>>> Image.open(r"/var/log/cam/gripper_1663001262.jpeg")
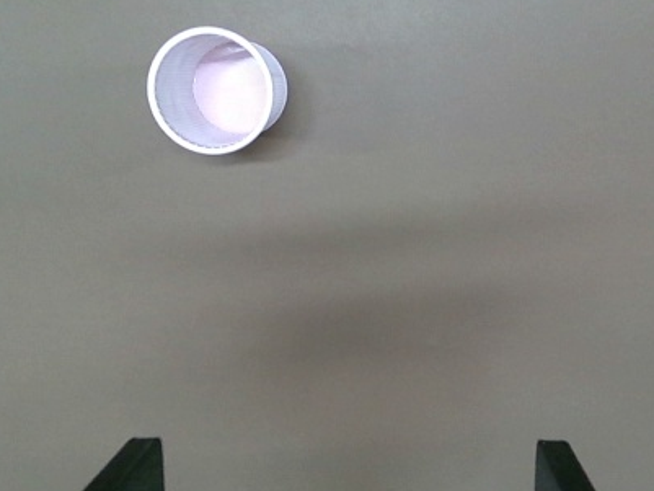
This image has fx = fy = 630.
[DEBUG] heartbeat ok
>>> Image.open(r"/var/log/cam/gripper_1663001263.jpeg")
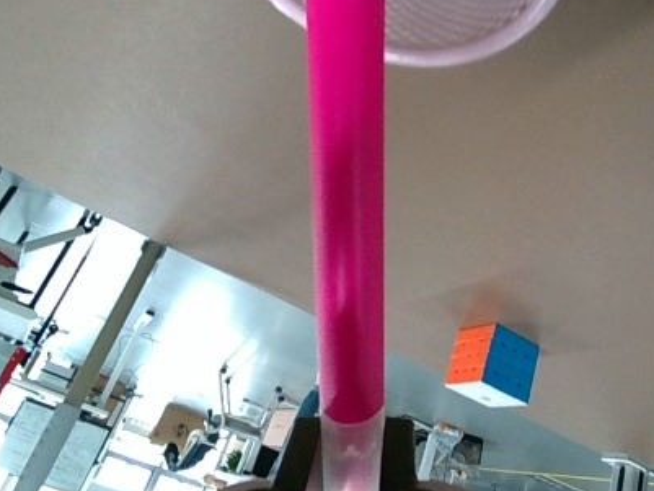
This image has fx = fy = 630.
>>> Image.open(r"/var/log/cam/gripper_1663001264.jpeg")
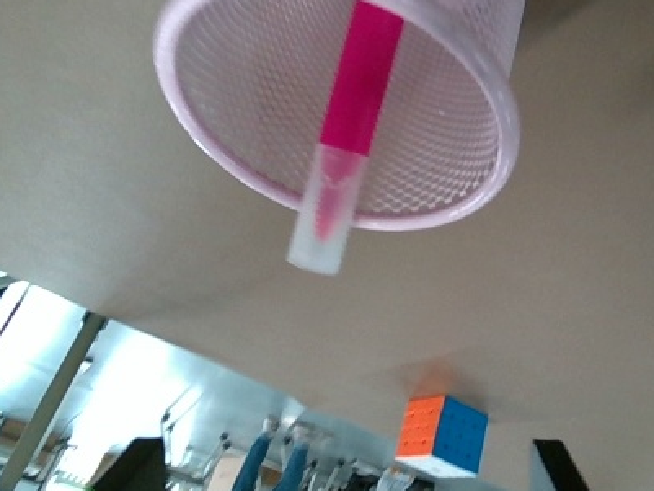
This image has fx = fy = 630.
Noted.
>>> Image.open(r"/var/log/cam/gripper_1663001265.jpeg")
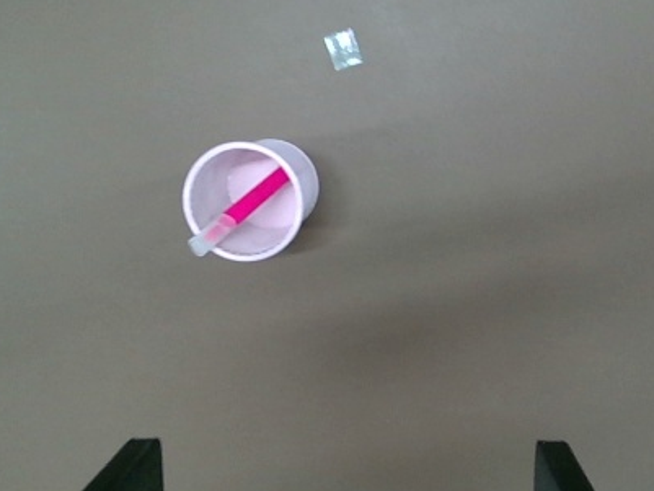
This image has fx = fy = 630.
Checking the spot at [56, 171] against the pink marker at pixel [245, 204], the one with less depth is the pink marker at pixel [245, 204].
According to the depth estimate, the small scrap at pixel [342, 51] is 53.5 cm from the camera.
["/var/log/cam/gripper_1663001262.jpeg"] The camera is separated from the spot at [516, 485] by 62.9 cm.
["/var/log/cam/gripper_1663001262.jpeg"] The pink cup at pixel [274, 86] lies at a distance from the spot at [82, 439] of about 40.5 cm.
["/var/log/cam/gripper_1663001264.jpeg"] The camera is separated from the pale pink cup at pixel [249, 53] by 18.2 cm.
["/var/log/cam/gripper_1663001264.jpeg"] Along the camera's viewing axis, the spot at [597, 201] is 29.1 cm out.
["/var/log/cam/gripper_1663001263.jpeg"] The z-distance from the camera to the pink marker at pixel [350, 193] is 11.6 cm.
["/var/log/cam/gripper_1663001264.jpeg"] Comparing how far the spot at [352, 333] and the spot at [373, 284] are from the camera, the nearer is the spot at [373, 284].
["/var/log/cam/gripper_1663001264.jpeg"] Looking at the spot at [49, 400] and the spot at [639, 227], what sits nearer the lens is the spot at [639, 227].
